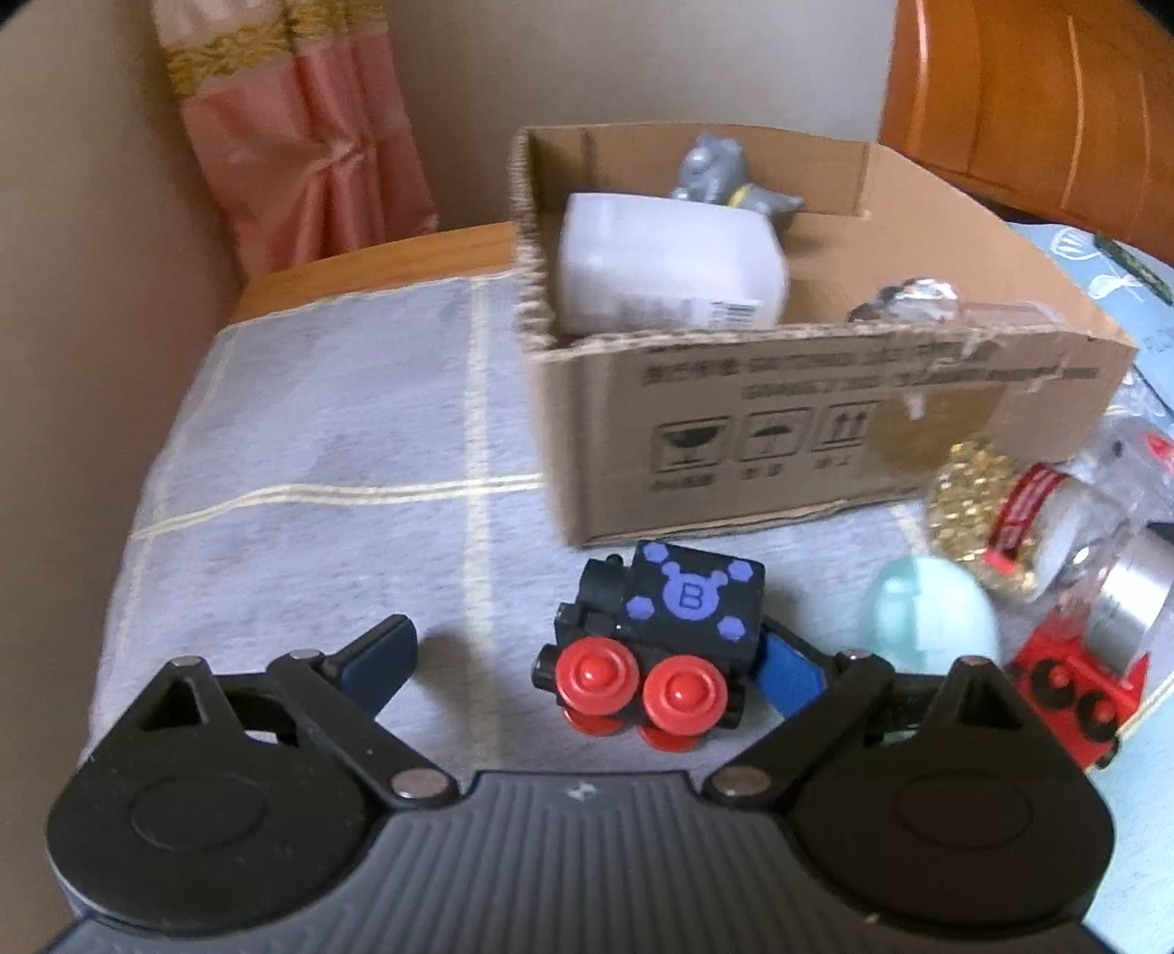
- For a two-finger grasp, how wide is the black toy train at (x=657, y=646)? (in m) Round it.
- 0.05 m
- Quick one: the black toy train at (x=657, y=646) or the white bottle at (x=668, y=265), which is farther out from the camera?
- The white bottle
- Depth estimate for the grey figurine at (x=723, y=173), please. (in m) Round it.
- 0.25 m
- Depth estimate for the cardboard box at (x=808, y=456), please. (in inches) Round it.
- 6 in
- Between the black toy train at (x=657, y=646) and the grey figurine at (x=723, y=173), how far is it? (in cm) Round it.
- 25 cm
